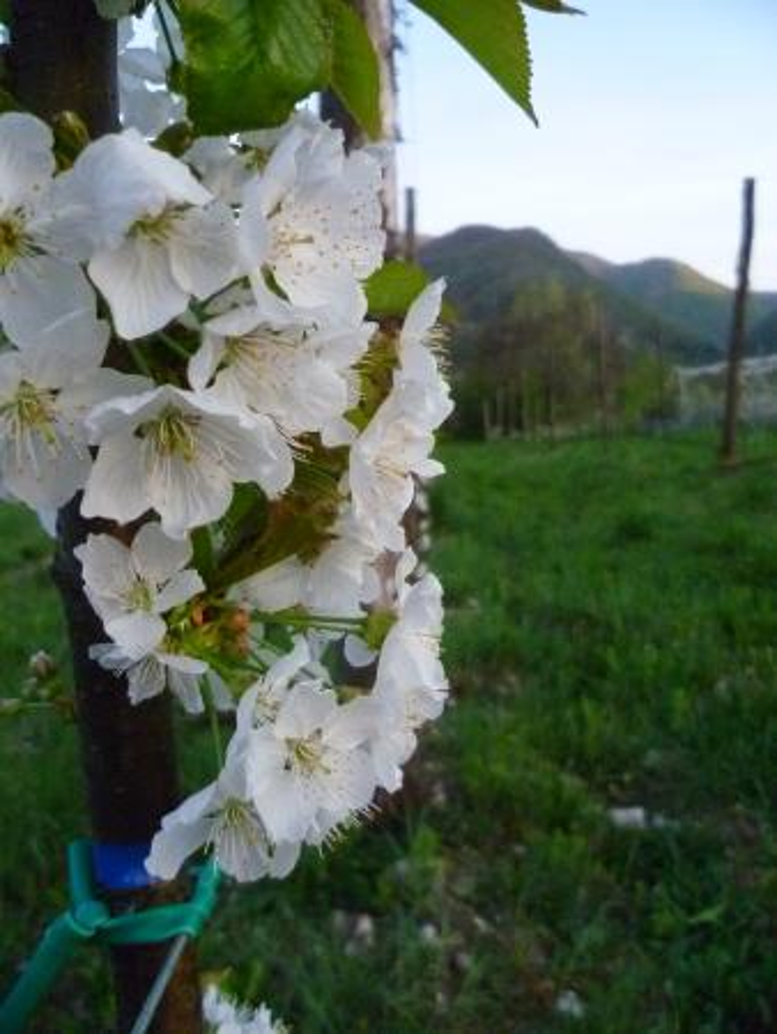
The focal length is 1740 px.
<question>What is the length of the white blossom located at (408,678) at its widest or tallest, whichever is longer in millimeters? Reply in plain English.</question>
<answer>Maybe 38 millimeters.</answer>
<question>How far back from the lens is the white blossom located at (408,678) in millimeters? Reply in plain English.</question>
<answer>Around 299 millimeters.</answer>
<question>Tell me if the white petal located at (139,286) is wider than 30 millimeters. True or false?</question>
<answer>false</answer>
